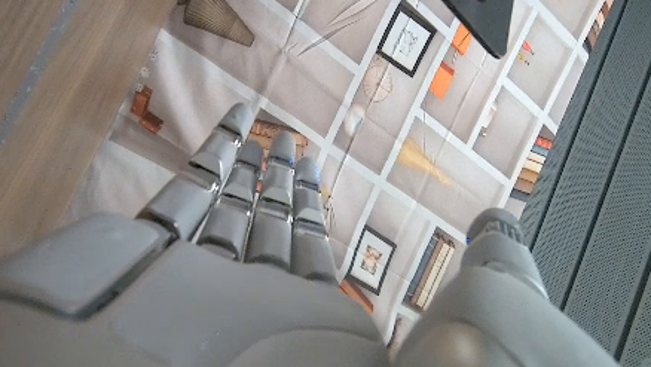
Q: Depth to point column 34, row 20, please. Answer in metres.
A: 0.232 metres
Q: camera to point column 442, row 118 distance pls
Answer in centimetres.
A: 73.3 centimetres
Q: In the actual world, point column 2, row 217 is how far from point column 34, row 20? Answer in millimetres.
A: 193 millimetres
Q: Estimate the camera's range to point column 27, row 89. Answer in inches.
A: 10.1 inches
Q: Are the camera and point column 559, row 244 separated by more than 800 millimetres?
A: Yes
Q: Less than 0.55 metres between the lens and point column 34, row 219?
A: Yes
